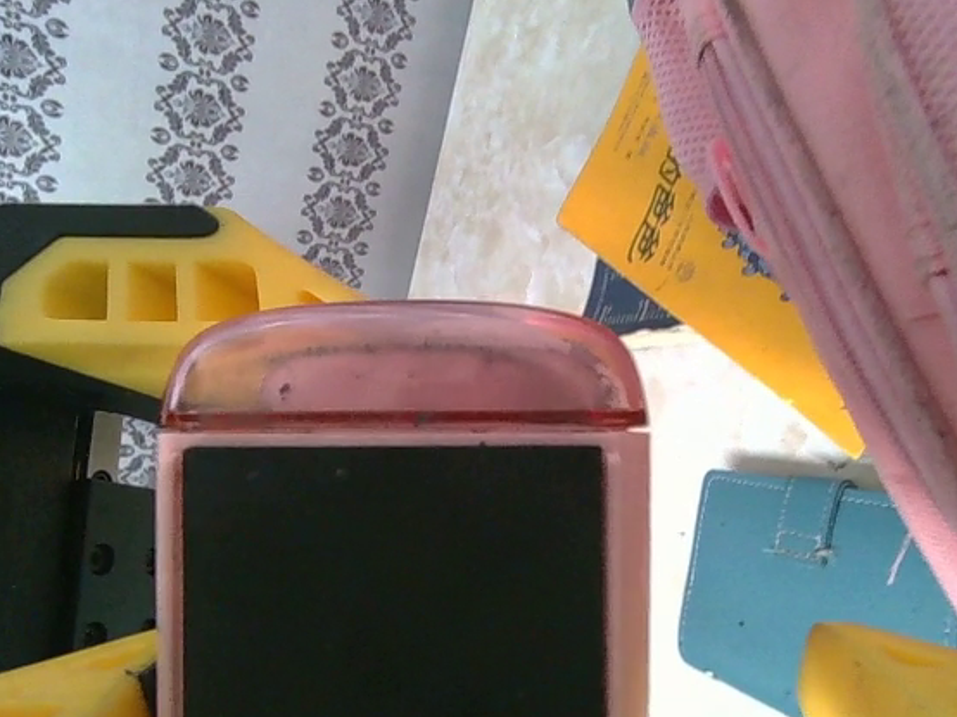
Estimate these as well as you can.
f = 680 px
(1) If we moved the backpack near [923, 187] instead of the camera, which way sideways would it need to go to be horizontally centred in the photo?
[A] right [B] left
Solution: [B] left
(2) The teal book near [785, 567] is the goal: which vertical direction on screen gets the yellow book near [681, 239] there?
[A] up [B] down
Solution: [B] down
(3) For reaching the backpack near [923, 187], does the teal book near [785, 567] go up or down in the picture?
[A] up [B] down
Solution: [A] up
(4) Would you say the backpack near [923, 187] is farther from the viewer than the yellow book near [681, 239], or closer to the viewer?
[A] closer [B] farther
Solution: [A] closer
